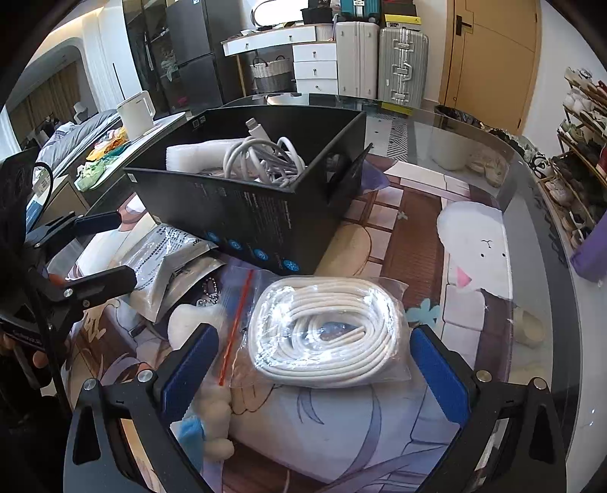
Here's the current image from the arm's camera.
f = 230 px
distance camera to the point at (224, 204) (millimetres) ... 117
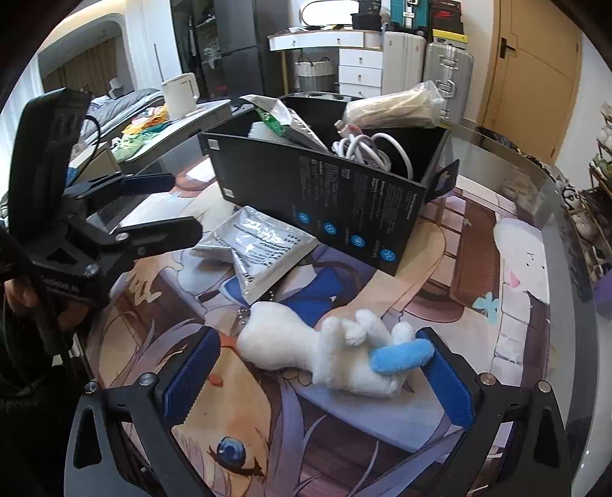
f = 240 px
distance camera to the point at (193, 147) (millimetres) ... 333
